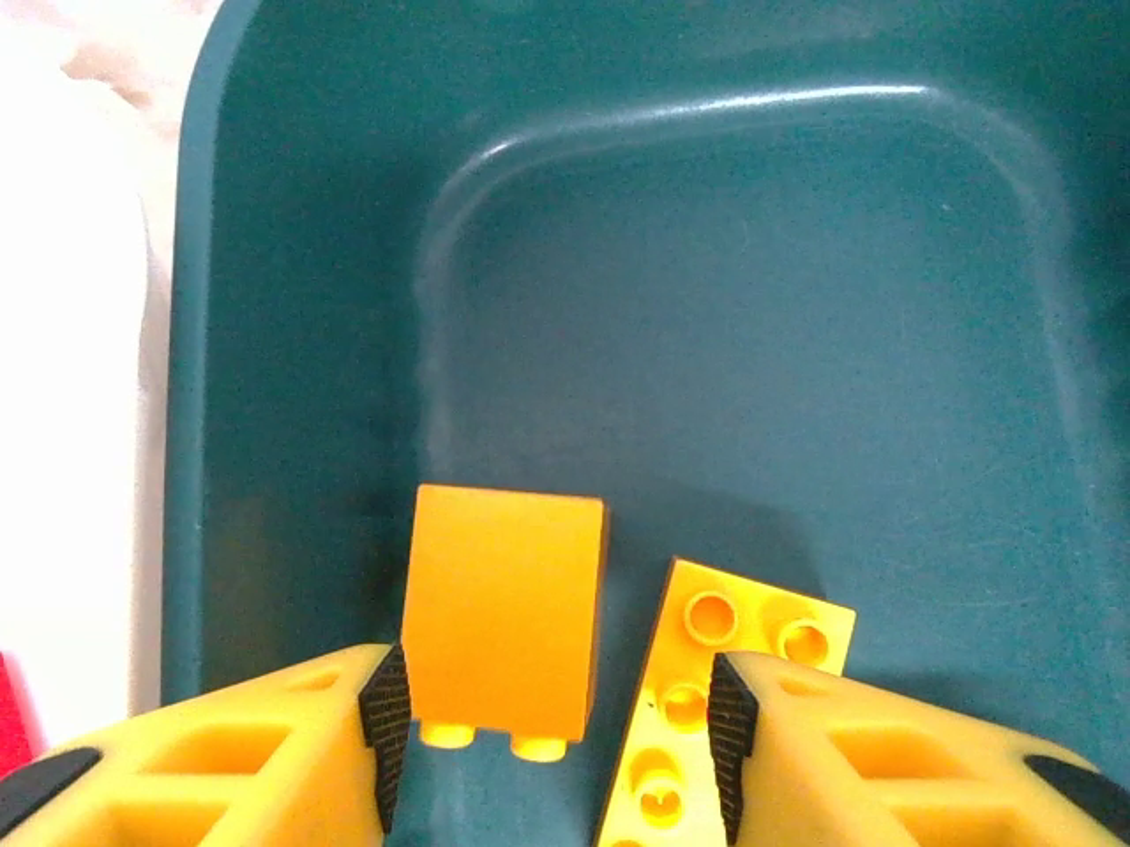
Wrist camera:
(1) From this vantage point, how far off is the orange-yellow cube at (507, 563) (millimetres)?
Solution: 117
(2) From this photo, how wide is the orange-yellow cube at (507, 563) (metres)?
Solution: 0.032
